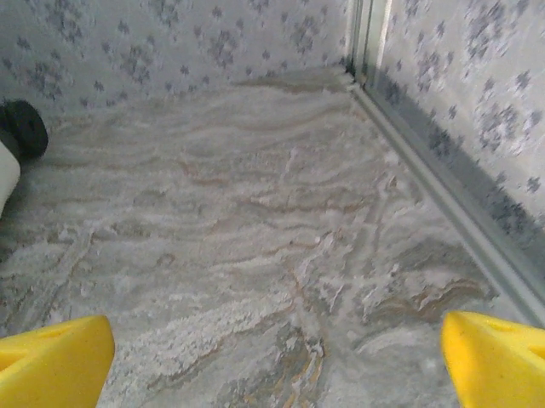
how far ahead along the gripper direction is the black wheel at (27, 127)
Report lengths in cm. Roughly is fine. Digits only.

28

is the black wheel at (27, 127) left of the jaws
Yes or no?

yes

